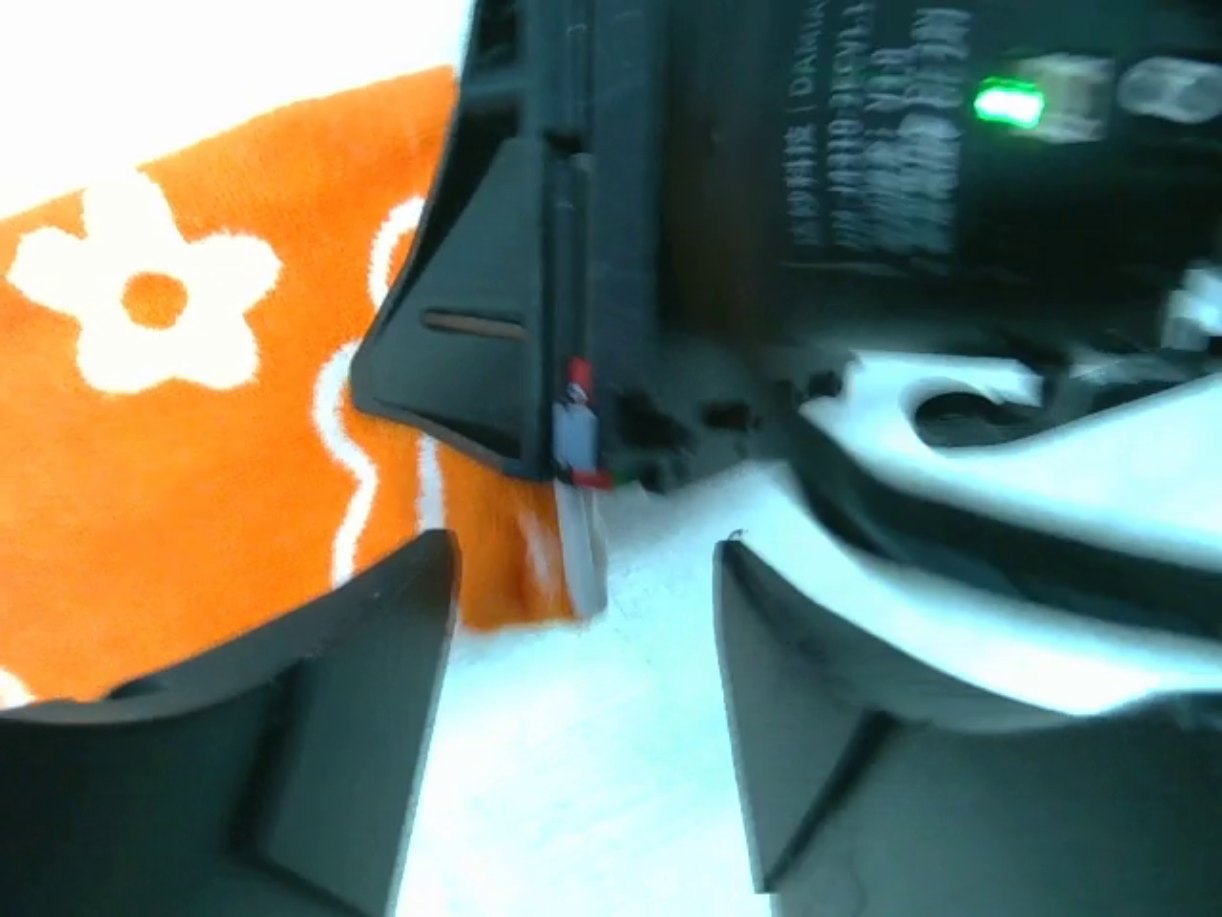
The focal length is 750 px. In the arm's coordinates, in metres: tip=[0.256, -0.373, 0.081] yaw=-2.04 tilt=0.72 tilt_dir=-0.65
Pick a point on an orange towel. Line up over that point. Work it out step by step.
Orange towel: at (197, 482)
Going straight down, the gripper lands at: (557, 488)
Error right in the image ≈ -0.095 m
Error up in the image ≈ 0.004 m
Image right, in the arm's axes = (cos(yaw), sin(yaw)) = (cos(-2.04), sin(-2.04)) = (-0.452, -0.892)
Image up, in the arm's axes = (-sin(yaw), cos(yaw)) = (0.892, -0.452)
Move = error right × image right + error up × image up = -0.095 × (-0.452, -0.892) + 0.004 × (0.892, -0.452) = (0.047, 0.083) m
Goal = tip + move = (0.256, -0.373) + (0.047, 0.083) = (0.303, -0.290) m
Length of the move = √(0.047² + 0.083²) = 0.095 m
Lined up before moving (within 0.02 m)? 0.095 ≥ 0.02, so no
